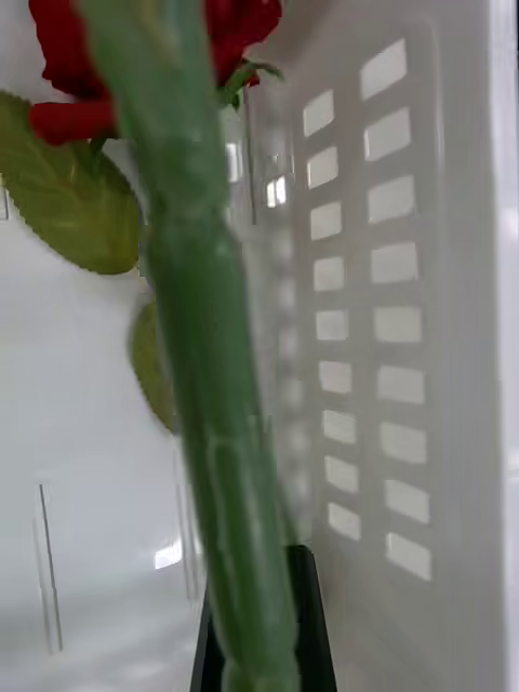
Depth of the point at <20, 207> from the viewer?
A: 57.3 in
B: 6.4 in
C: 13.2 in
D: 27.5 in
B
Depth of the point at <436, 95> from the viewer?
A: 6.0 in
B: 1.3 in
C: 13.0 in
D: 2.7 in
A
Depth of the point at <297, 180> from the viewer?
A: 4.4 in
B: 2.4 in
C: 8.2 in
C
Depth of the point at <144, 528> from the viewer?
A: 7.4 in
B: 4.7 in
A
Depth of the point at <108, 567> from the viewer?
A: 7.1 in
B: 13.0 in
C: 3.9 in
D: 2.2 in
A
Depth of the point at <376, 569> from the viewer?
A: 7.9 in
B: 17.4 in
A
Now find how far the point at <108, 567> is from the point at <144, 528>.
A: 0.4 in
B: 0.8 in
B
